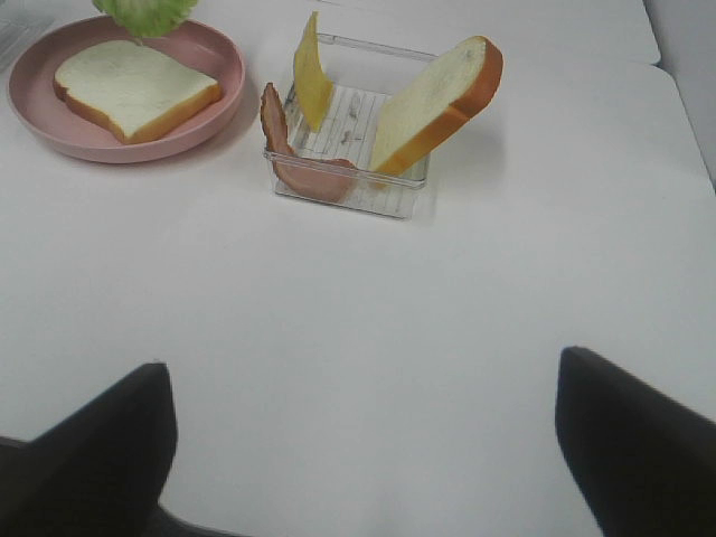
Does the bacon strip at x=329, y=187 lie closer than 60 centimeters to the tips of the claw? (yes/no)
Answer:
yes
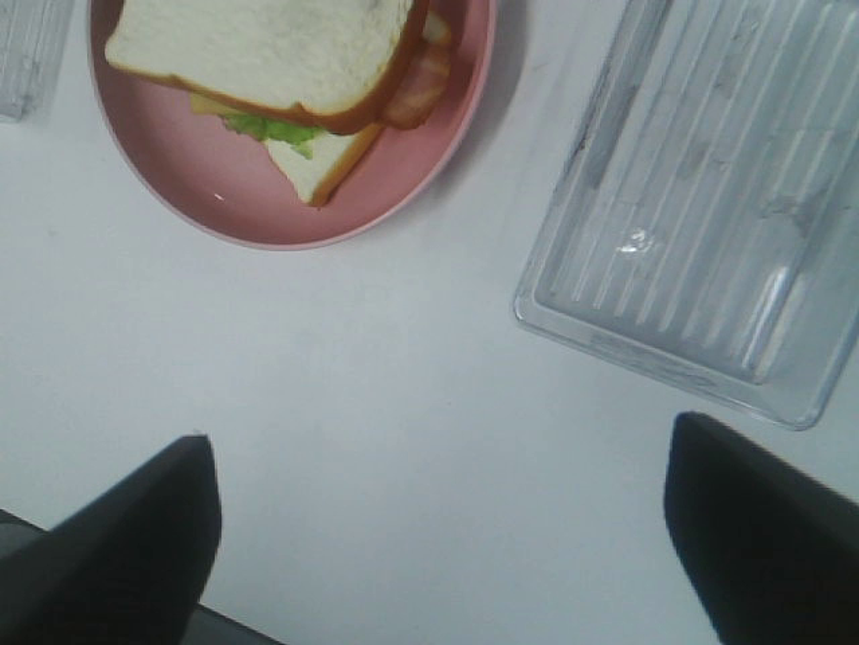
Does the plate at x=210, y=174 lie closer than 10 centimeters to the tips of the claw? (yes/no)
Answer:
no
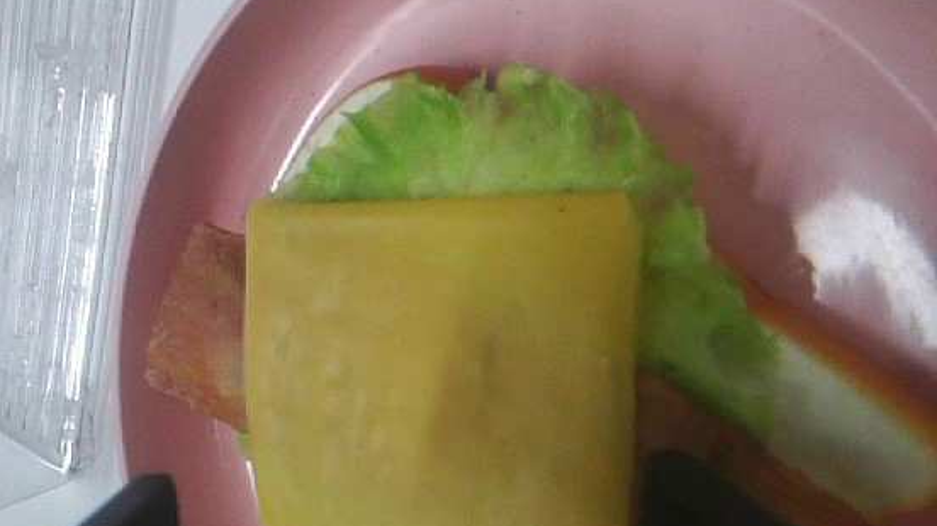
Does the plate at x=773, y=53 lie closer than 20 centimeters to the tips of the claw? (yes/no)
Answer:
yes
